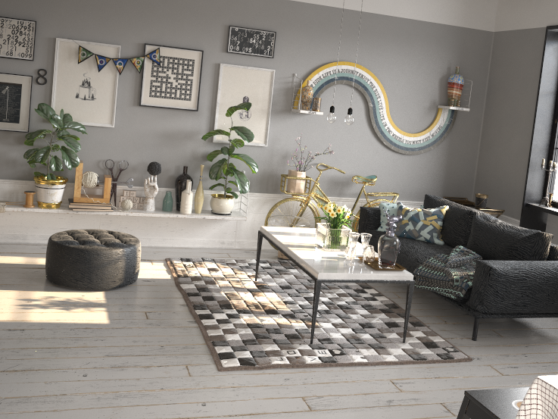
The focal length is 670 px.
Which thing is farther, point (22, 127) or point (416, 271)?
point (22, 127)

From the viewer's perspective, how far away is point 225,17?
662cm

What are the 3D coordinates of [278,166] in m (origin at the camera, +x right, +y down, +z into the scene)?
(-0.01, -0.46, 7.09)

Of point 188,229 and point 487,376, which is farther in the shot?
point 188,229

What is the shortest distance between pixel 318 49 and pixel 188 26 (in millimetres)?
1383

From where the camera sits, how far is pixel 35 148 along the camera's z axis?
6.35 m

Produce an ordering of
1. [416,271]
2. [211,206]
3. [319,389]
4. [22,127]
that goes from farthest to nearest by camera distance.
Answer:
1. [211,206]
2. [22,127]
3. [416,271]
4. [319,389]

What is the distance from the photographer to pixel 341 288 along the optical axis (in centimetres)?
592

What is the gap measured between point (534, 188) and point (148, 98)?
4.06 metres

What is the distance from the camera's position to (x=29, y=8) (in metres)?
6.09

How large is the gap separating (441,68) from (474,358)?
3.85 m

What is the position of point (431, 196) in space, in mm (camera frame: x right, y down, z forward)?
(1555, -131, 6776)

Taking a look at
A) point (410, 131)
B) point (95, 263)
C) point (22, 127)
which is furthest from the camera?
point (410, 131)

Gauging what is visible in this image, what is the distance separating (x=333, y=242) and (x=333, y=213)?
0.22 meters

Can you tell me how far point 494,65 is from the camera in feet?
24.7

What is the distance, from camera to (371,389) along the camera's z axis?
3.99 m

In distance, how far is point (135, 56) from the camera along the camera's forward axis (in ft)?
21.1

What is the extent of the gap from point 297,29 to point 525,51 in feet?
8.09

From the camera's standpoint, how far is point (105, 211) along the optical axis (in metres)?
6.35

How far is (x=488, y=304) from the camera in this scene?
4916 millimetres

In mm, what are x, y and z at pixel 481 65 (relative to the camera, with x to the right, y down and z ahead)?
(2337, -1659, 7570)

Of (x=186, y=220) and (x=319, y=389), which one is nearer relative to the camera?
(x=319, y=389)

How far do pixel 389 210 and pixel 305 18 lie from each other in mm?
2169
